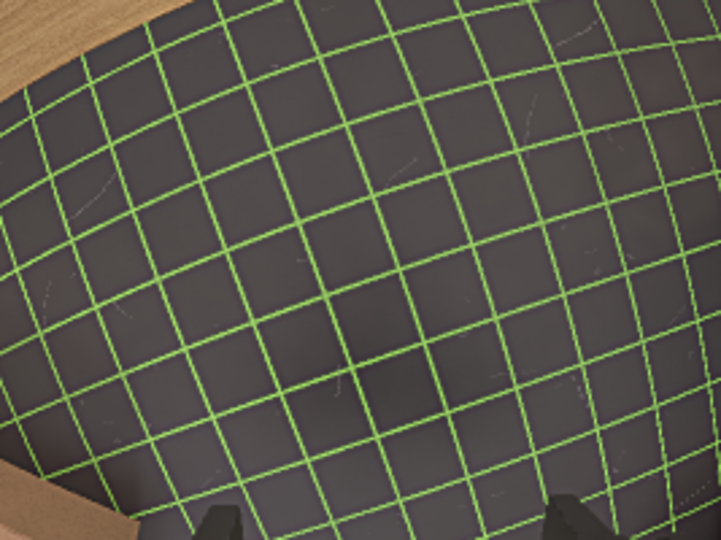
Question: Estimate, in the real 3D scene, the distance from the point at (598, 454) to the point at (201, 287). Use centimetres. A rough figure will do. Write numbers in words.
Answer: Fifteen centimetres

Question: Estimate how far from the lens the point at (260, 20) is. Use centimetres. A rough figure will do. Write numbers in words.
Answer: Nineteen centimetres

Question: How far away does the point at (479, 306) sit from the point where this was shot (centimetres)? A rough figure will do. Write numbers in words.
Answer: Nineteen centimetres

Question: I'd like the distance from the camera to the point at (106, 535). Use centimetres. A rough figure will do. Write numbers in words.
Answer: Seventeen centimetres

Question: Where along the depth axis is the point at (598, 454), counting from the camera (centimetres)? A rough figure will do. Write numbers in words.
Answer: Nineteen centimetres

